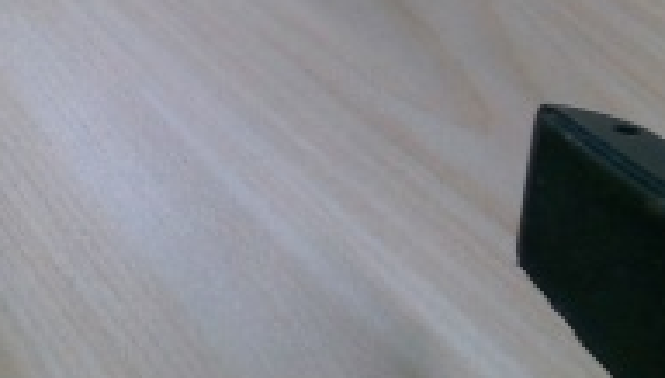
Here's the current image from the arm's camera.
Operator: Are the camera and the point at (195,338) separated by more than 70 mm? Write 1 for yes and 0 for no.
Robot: 1
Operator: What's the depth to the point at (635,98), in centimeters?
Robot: 17.4 cm
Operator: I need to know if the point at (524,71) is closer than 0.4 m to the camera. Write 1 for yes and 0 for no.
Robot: 1
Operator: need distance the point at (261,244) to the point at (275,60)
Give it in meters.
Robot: 0.044 m
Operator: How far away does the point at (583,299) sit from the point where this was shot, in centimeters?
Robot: 9.4 cm
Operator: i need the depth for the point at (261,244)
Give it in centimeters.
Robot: 15.1 cm
